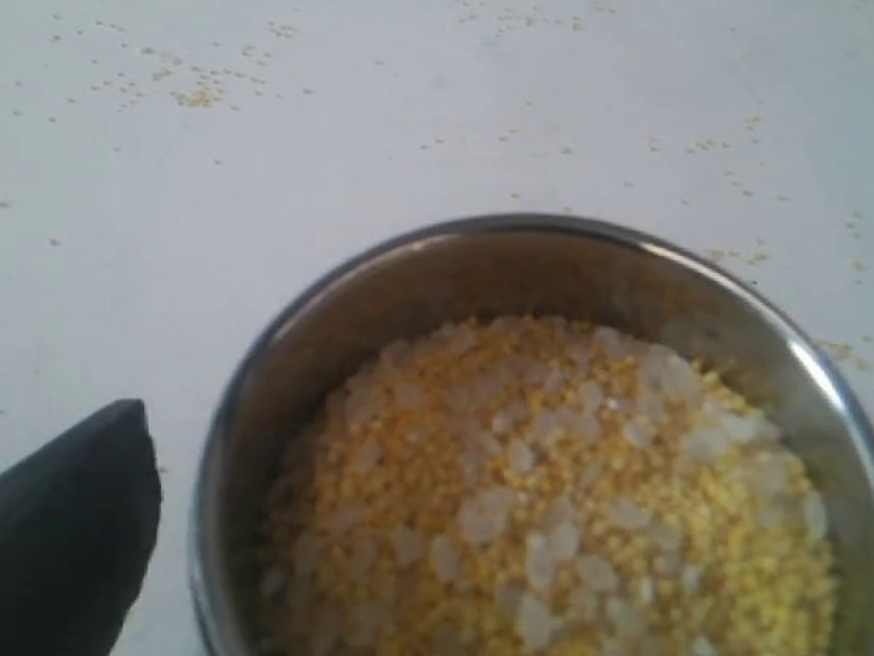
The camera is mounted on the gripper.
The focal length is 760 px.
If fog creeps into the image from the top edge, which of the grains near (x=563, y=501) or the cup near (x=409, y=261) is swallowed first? the cup
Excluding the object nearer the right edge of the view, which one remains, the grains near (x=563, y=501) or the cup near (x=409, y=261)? the cup
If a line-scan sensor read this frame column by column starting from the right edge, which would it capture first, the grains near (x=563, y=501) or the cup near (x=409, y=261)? the grains
